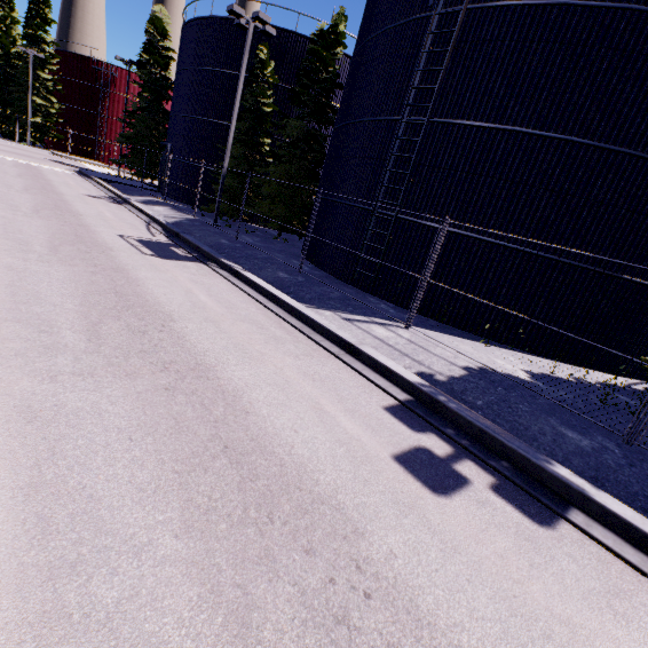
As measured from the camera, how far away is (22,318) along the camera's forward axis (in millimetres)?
5285

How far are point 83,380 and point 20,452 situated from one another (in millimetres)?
1303

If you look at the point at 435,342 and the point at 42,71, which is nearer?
the point at 435,342

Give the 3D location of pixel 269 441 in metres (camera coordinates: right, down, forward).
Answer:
(-0.65, 1.39, 4.33)

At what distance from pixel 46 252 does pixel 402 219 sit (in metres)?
10.5

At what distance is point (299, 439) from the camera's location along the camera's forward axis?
4541 millimetres

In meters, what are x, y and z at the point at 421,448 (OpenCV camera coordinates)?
(1.34, 1.71, 5.16)

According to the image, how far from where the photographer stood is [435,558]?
3476 mm

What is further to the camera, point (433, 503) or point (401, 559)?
point (433, 503)

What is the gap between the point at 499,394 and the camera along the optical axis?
25.6ft

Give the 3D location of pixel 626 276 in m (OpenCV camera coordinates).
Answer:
(8.82, -1.40, 11.14)

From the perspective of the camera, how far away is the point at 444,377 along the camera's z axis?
8121 mm

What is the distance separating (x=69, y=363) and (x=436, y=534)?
4.78m

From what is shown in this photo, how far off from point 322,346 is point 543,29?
10.7m

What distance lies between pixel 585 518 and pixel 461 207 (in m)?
9.37

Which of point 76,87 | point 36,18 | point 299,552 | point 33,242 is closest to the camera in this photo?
point 299,552

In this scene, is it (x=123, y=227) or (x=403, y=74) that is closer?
(x=403, y=74)

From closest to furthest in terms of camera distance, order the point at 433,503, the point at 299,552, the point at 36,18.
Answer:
1. the point at 299,552
2. the point at 433,503
3. the point at 36,18

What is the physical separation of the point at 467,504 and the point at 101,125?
6030 centimetres

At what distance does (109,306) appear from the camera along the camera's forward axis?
6.58 meters

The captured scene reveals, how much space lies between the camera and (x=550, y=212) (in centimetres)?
1091

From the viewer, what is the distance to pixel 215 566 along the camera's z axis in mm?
2775

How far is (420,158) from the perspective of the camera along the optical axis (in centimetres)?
1225
